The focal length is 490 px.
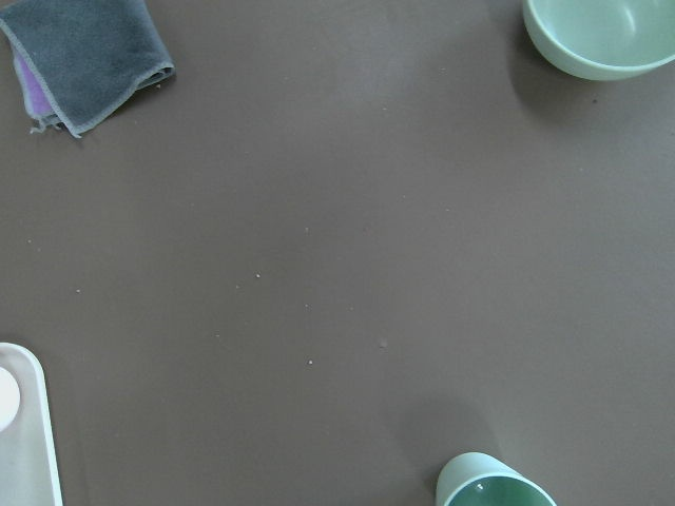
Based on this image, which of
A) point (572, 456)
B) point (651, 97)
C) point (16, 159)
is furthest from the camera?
point (16, 159)

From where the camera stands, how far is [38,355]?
1.314ft

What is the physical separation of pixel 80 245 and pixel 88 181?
54 millimetres

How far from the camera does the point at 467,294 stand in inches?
15.06

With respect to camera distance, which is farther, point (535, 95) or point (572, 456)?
point (535, 95)

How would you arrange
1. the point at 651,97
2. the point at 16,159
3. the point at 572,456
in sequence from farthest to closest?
the point at 16,159
the point at 651,97
the point at 572,456

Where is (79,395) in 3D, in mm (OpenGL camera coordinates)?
(-210, -117, -394)

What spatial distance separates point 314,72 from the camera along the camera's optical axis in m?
0.41

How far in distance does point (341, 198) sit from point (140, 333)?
197 millimetres

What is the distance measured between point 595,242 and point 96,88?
42.9cm

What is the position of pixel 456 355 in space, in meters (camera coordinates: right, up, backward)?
(0.091, -0.081, -0.378)

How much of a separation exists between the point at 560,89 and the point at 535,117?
1.25 inches

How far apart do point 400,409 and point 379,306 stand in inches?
3.18

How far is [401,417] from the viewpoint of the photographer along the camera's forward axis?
0.38 m

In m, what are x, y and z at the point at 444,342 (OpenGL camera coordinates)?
(0.082, -0.071, -0.380)

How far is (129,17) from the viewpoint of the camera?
0.42 metres

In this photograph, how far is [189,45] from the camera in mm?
422

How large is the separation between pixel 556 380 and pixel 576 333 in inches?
1.53

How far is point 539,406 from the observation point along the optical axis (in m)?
0.37

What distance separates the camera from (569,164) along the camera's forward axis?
389 millimetres

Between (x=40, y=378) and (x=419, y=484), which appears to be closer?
(x=419, y=484)

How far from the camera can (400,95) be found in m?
0.41
